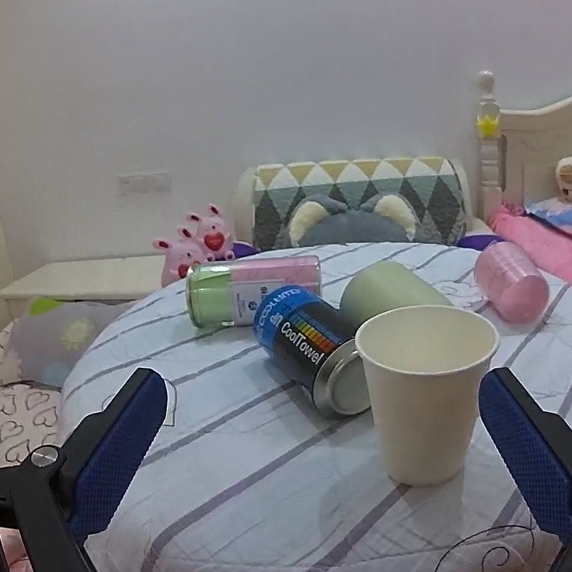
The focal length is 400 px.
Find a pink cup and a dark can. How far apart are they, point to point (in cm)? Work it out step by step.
Pink cup: at (507, 275), depth ≈ 35.2 cm
Dark can: at (301, 331), depth ≈ 27.4 cm
Offset across the image ≈ 19.4 cm
Depth offset = 35.2 − 27.4 = 7.8 cm
Distance = √(offset across the image² + depth offset²) = √(19.4² + 7.8²) = 20.9 cm
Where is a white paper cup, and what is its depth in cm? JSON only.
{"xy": [427, 357], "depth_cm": 21.9}
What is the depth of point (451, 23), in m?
1.163
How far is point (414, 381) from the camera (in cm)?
16.5
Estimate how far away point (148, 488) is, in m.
0.196
